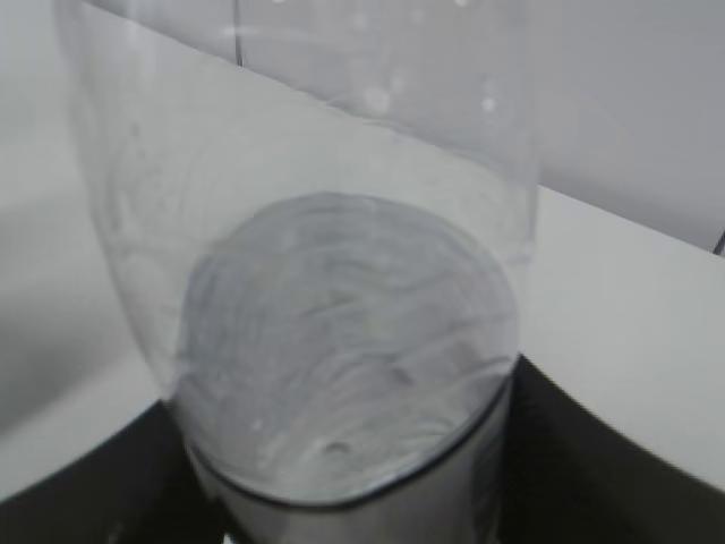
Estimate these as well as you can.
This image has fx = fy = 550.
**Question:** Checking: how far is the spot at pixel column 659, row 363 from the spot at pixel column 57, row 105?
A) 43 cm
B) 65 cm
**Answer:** A

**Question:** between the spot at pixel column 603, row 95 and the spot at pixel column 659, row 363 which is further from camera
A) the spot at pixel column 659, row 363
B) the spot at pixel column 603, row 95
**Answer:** B

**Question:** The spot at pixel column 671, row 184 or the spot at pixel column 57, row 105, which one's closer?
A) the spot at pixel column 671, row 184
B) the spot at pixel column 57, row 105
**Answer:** A

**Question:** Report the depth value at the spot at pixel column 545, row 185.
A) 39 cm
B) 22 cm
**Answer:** A

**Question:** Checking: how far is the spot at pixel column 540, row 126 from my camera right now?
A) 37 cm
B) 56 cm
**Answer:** A

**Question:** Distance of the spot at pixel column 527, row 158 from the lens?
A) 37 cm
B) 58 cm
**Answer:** A

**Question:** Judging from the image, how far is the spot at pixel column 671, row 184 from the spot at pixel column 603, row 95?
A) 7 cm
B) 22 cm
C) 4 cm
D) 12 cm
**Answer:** A

